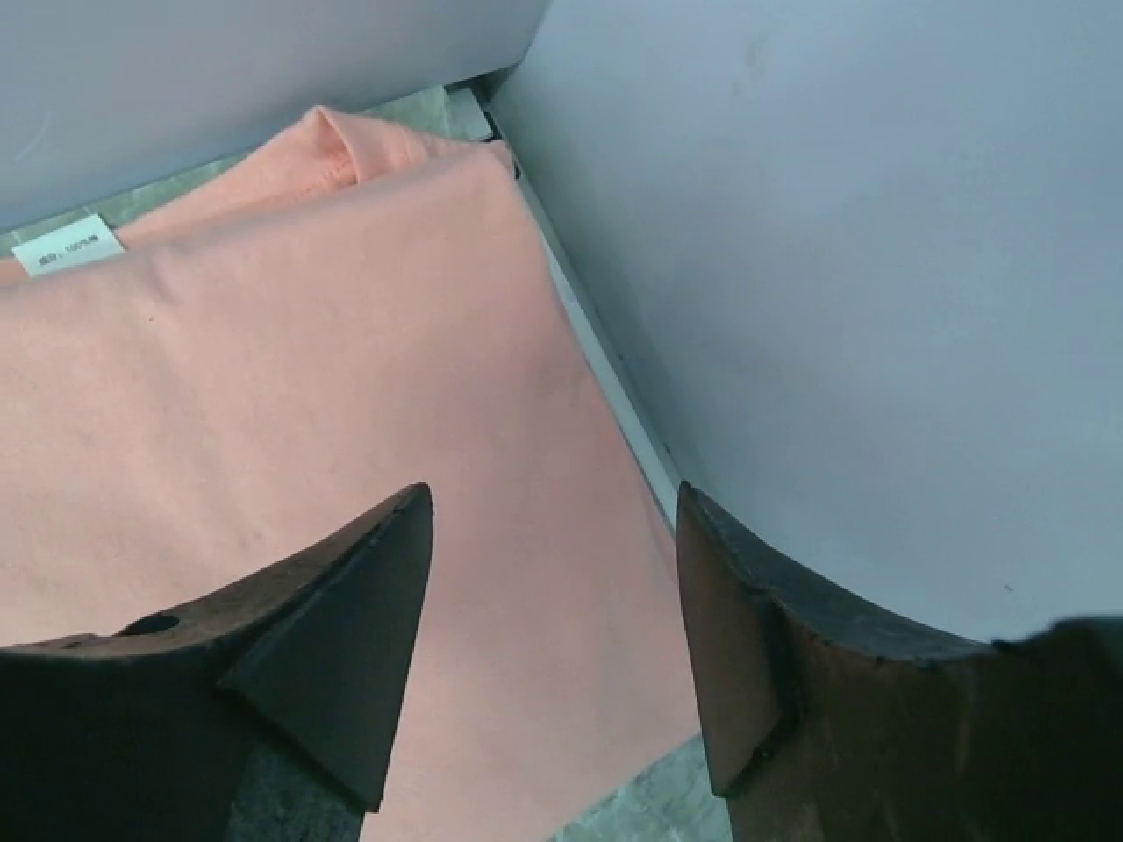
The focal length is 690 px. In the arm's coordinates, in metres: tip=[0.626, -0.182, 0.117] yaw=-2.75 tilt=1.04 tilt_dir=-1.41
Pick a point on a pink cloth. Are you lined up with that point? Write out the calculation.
Pink cloth: pixel (316, 456)
Where the gripper would land if lowered straight down: (479, 502)
Offset right in the image: about -0.049 m
Offset up in the image: about 0.014 m
Image right, in the arm's axes = (cos(yaw), sin(yaw)) = (cos(-2.75), sin(-2.75)) = (-0.924, -0.382)
Image up, in the arm's axes = (-sin(yaw), cos(yaw)) = (0.382, -0.924)
Move = offset right * image right + offset up * image up = -0.049 * (-0.924, -0.382) + 0.014 * (0.382, -0.924) = (0.051, 0.006) m
Goal = tip + move = (0.626, -0.182) + (0.051, 0.006) = (0.677, -0.176) m
Length of the move = sqrt(0.051^2 + 0.006^2) = 0.051 m
Lined up (within 0.02 m)? 0.051 >= 0.02, so no
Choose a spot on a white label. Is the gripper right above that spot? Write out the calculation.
White label: pixel (67, 246)
Where the gripper would land if lowered straight down: (479, 502)
Offset right in the image: about -0.120 m
Offset up in the image: about 0.073 m
Image right, in the arm's axes = (cos(yaw), sin(yaw)) = (cos(-2.75), sin(-2.75)) = (-0.924, -0.382)
Image up, in the arm's axes = (-sin(yaw), cos(yaw)) = (0.382, -0.924)
Move = offset right * image right + offset up * image up = -0.120 * (-0.924, -0.382) + 0.073 * (0.382, -0.924) = (0.139, -0.022) m
Goal = tip + move = (0.626, -0.182) + (0.139, -0.022) = (0.765, -0.204) m
Length of the move = sqrt(0.139^2 + (-0.022)^2) = 0.141 m
Lined up (within 0.02 m)? 0.141 >= 0.02, so no
